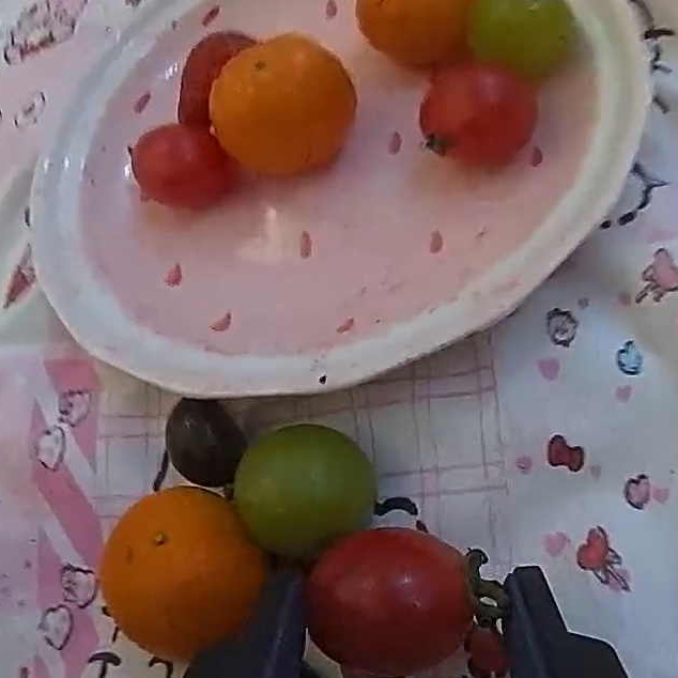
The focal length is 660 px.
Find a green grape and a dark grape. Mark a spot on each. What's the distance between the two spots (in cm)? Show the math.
Green grape: pixel (305, 489), depth ≈ 14.4 cm
Dark grape: pixel (203, 441), depth ≈ 15.8 cm
Gap in the image plane ≈ 2.9 cm
Depth gap = 15.8 − 14.4 = 1.4 cm
Distance = √(gap in the image plane² + depth gap²) = √(2.9² + 1.4²) = 3.2 cm
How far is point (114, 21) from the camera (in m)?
0.22
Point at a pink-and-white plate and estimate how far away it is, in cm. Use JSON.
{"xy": [324, 266], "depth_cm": 18.7}
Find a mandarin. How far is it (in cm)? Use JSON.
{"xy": [182, 571], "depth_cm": 13.9}
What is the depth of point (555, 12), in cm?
15.9
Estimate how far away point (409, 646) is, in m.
0.12
